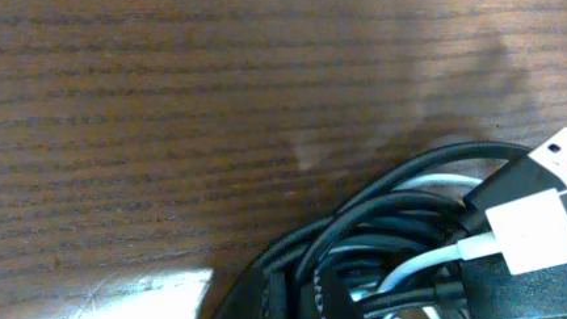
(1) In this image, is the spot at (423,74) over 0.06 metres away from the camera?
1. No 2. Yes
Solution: 2.
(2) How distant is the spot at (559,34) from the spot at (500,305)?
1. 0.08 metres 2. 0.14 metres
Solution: 1.
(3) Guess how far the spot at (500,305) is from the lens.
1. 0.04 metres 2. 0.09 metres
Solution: 2.
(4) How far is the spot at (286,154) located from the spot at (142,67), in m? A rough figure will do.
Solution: 0.04 metres
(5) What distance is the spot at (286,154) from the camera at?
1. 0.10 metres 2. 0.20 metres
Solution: 1.
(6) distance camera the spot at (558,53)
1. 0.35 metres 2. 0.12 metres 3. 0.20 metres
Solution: 2.
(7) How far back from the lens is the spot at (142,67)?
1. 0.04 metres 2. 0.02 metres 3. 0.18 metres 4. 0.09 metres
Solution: 4.
